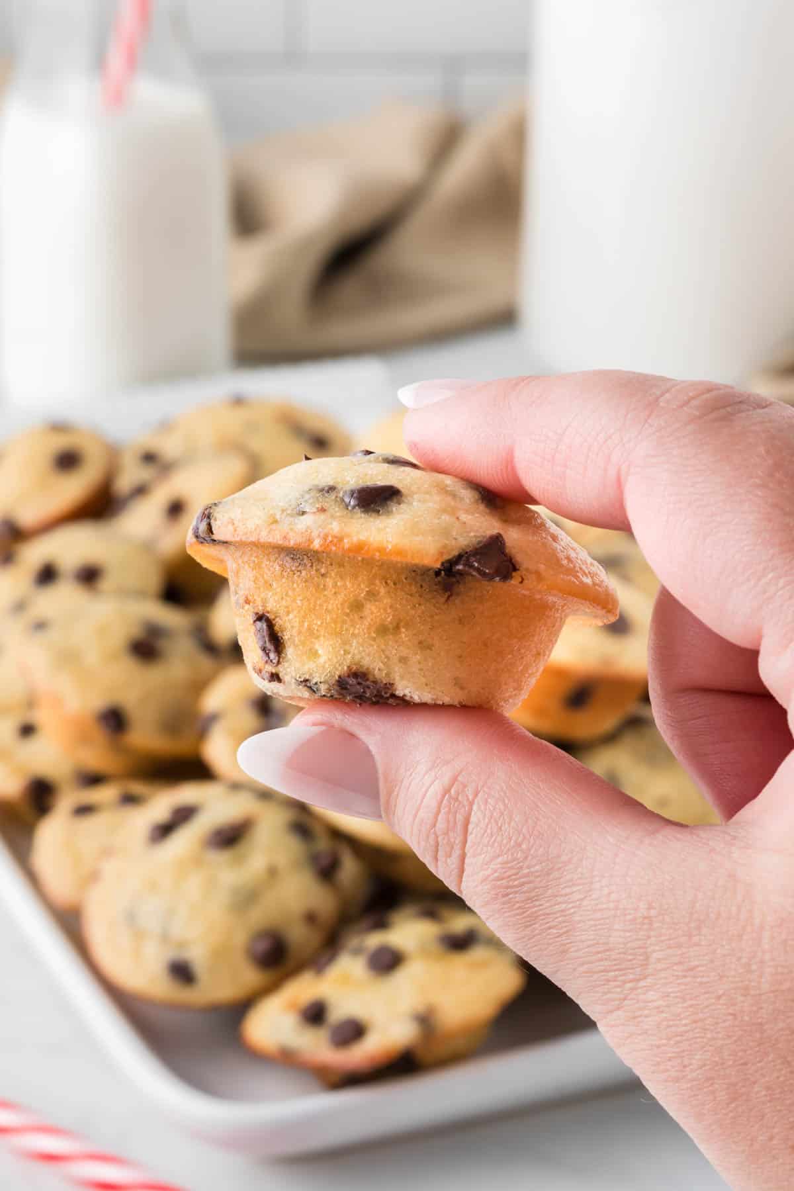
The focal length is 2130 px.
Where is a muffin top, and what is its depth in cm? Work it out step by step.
Position in the image: (402, 527)
Edge pixels: (202, 509), (603, 570)
Size in the image = sqrt((603 - 202)^2 + (570 - 509)^2) = 406 px
Actual size ≈ 4.6 cm
Depth = focal length * actual size / size in the image = 2130 * 4.6 / 406 = 24.1 cm
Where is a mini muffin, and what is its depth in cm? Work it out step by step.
Position in the image: (396, 583)
Edge pixels: (188, 548), (613, 616)
Size in the image = sqrt((613 - 188)^2 + (616 - 548)^2) = 430 px
Actual size ≈ 4.9 cm
Depth = focal length * actual size / size in the image = 2130 * 4.9 / 430 = 24.3 cm
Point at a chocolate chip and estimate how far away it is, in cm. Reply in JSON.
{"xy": [481, 562], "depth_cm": 23.5}
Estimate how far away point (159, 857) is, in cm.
34.6
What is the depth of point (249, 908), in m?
0.339
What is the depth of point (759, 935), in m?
0.213
